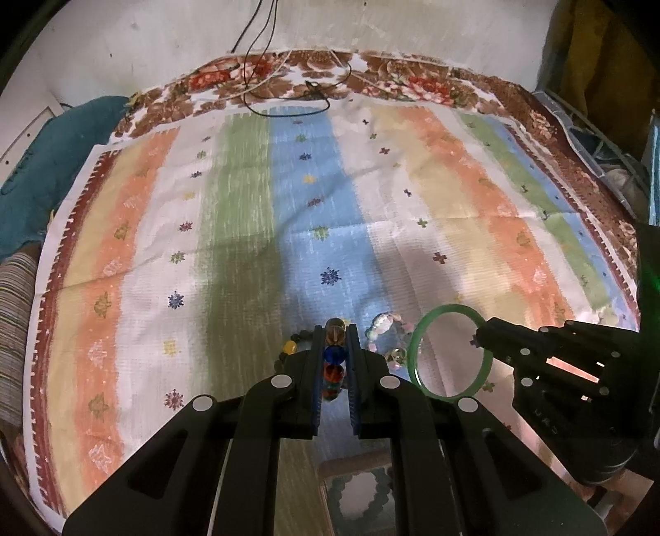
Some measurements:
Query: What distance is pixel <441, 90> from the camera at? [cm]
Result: 59.7 centimetres
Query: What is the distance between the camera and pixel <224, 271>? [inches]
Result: 10.9 inches
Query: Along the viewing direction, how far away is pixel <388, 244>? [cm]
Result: 30.8 centimetres
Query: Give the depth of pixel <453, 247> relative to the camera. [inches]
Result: 12.3 inches
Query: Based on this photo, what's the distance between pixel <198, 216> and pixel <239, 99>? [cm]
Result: 41.3 centimetres
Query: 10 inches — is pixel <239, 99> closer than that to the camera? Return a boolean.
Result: false
